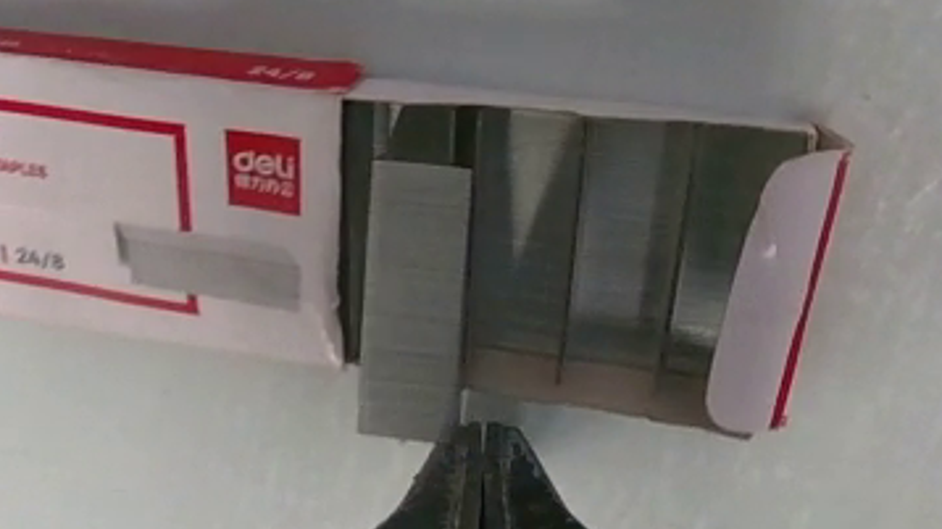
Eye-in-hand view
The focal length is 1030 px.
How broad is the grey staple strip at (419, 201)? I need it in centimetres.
1.3

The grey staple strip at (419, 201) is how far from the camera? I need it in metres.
0.126

